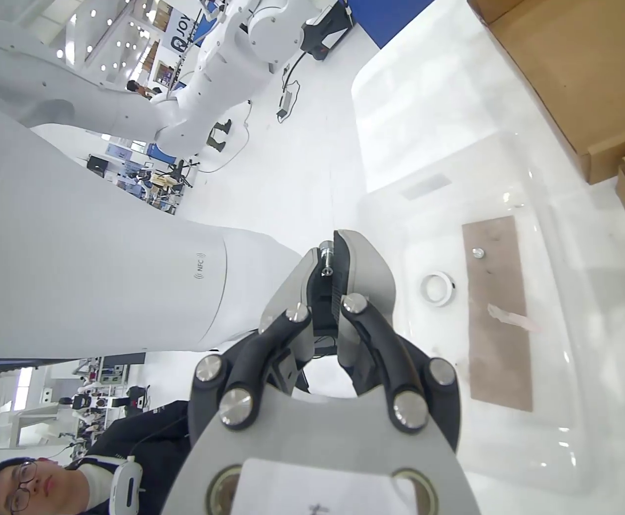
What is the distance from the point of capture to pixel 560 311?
0.22 metres

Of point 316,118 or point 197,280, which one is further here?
point 316,118

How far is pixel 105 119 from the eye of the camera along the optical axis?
15.35 inches

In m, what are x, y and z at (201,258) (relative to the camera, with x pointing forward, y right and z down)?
(0.355, -0.160, 0.001)

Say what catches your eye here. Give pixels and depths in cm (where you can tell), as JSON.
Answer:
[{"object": "brown card", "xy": [498, 343], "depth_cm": 25.7}, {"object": "small silver nut", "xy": [477, 253], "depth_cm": 28.8}, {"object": "small metal bolt", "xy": [325, 253], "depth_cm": 12.6}, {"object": "pale translucent scrap", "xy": [511, 319], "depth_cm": 25.2}, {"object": "white ring", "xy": [436, 289]}]

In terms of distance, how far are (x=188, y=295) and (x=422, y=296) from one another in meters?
0.33

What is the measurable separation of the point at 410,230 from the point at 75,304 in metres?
0.44

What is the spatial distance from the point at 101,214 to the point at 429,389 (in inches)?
13.99

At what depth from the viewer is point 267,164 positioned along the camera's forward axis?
2.43 metres

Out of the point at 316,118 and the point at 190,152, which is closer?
the point at 190,152

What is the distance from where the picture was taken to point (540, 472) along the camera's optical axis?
0.675ft

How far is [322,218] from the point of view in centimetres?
164.2

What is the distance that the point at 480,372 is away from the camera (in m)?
0.27

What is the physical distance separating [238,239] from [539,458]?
1.542 feet

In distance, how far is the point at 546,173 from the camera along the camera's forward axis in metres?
0.25

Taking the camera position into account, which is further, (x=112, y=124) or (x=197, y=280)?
(x=112, y=124)

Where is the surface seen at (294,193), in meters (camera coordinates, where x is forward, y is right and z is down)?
(1.957, -0.119, -0.534)

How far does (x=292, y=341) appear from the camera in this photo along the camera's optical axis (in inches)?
3.26
